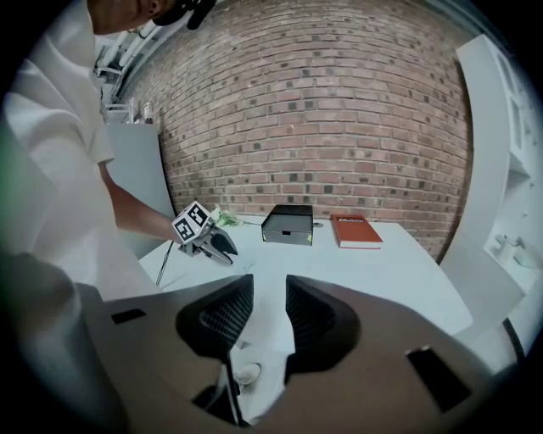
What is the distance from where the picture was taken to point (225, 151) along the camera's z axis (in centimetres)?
68.8

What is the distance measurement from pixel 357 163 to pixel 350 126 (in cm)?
17.6

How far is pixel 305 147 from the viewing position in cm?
56.7

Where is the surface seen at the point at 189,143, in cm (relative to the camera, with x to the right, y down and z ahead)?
(-57.2, -49.3, 72.8)

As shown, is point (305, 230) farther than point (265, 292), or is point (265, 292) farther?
point (305, 230)

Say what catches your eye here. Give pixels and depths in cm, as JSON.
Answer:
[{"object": "brick wall", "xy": [323, 102], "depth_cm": 45.5}]

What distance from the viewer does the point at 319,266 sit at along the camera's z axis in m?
0.379

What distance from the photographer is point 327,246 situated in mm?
468

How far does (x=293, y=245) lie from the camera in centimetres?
49.5

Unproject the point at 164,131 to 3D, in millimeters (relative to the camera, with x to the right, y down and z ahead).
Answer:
(-880, -677, 744)

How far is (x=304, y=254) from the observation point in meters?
0.439

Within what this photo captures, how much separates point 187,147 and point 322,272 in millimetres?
1071

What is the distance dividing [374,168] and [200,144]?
1014mm

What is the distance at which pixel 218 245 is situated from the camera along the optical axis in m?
0.383

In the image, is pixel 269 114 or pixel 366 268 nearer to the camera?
pixel 366 268

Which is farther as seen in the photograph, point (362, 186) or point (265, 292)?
point (362, 186)

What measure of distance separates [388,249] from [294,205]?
0.485m

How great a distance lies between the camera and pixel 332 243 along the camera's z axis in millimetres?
477
